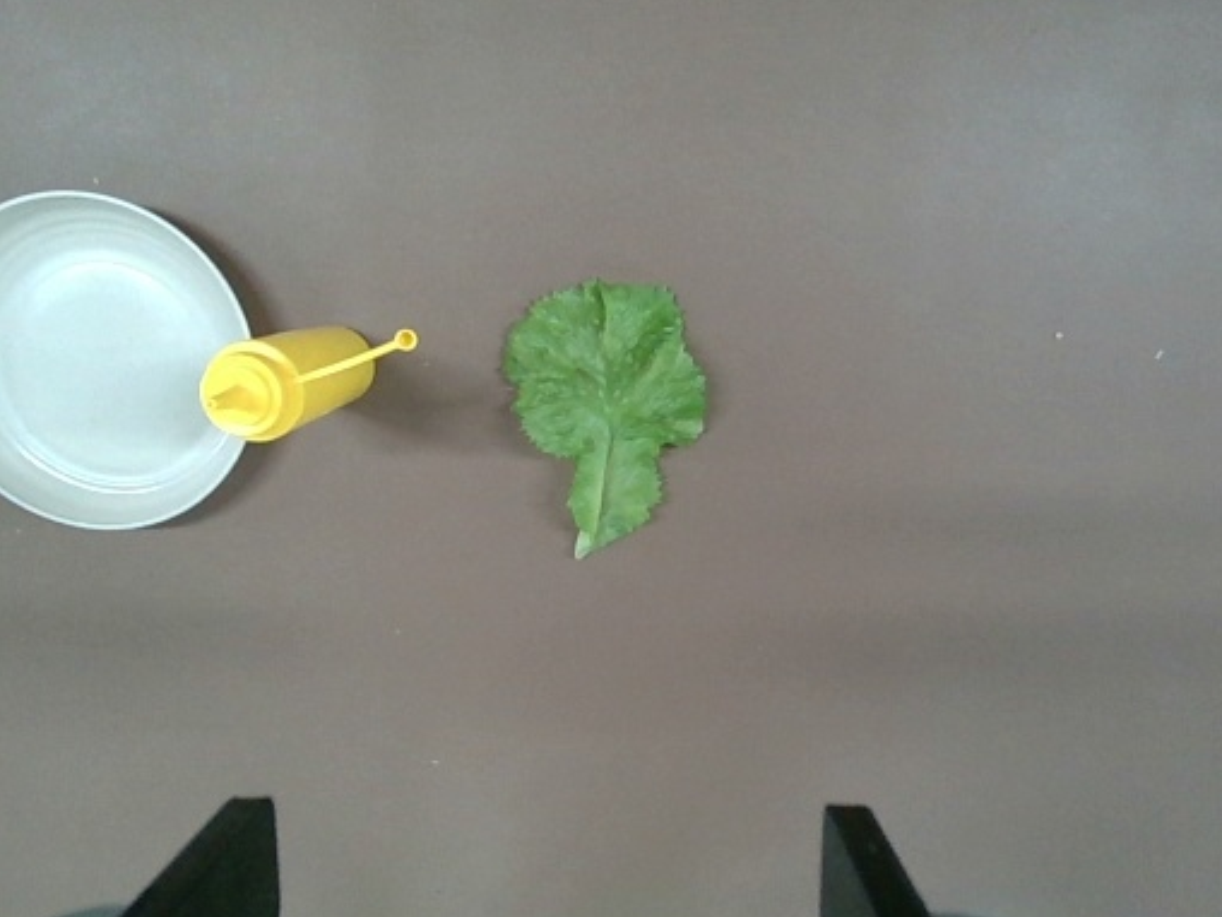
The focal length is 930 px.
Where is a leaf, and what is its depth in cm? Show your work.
Location: (604, 376)
Edge pixels: (567, 290), (656, 500)
Size in the image = sqrt((656 - 567)^2 + (500 - 290)^2) = 228 px
Physical size ≈ 13.8 cm
Distance from the camera = focal length * physical size / size in the image = 930 * 13.8 / 228 = 56.3 cm
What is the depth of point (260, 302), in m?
0.560
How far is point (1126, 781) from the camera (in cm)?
63.5
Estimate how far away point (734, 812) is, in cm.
64.0
